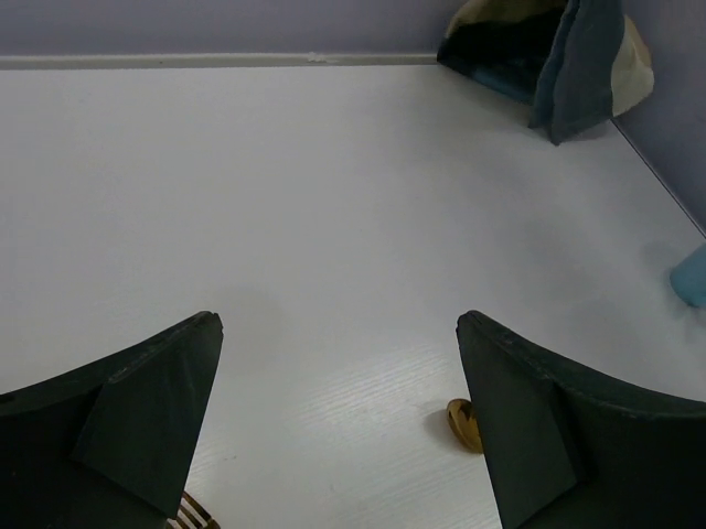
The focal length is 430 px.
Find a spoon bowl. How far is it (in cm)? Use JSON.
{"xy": [463, 423], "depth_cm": 37.7}
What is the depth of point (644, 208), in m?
0.65
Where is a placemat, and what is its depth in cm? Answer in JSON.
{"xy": [574, 66], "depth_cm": 60.7}
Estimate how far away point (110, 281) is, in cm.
37.8
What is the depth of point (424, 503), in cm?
36.0
